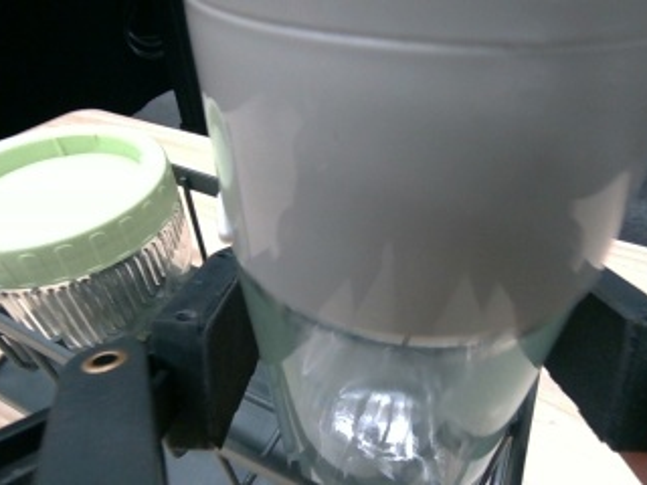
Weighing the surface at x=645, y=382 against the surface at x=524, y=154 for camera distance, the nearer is the surface at x=524, y=154.
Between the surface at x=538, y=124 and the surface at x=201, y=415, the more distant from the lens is the surface at x=201, y=415.
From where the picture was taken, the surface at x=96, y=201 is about 160 mm away.
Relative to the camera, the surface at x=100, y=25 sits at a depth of 1395 mm.
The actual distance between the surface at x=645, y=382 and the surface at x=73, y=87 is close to 1596 mm.
